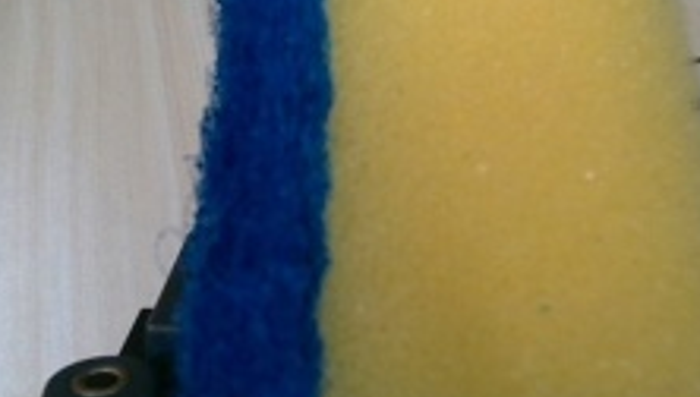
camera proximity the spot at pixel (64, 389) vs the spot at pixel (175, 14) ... the spot at pixel (64, 389)
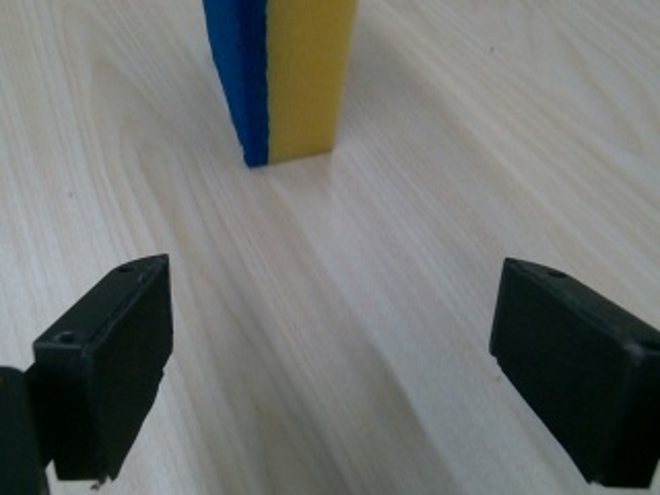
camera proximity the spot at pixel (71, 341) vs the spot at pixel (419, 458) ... the spot at pixel (71, 341)
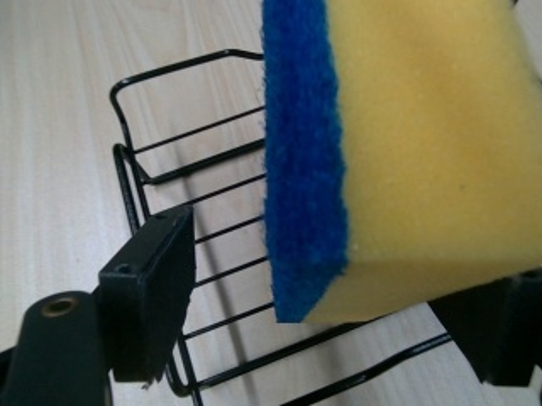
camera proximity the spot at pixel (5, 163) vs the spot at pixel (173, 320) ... the spot at pixel (173, 320)
